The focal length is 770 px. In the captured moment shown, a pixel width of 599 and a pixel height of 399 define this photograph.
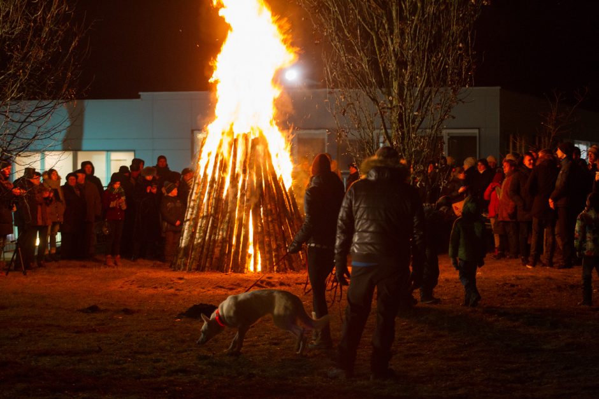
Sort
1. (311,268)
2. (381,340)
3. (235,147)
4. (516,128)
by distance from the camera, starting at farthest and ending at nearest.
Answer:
(516,128)
(235,147)
(311,268)
(381,340)

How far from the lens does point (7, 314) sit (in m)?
9.80

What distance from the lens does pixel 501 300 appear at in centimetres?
1082

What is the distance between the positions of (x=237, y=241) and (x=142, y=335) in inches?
200

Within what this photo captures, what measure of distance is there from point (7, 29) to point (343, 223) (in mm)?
7333

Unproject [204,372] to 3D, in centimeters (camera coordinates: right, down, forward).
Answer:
(-85, 155, 686)

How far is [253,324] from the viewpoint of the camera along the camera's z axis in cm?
771

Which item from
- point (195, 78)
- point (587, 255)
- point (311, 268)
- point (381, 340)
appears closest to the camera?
point (381, 340)

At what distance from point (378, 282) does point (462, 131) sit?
764 inches

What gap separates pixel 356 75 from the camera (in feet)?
38.3

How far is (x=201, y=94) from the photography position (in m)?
25.8

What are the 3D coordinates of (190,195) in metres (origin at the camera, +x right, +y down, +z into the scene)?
(-2.01, -0.08, 14.21)

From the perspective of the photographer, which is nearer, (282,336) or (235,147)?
(282,336)

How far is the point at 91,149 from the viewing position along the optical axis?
26625mm

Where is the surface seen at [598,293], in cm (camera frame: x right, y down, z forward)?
(441, 138, 1136)

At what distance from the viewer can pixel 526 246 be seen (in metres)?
14.9

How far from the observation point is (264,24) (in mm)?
14352

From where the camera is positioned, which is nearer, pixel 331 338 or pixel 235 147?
pixel 331 338

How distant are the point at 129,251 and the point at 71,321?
7768mm

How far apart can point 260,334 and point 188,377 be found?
6.61ft

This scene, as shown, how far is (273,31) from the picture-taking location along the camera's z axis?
14.5 metres

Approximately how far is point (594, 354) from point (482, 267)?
7.07 meters

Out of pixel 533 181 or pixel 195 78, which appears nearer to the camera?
pixel 533 181
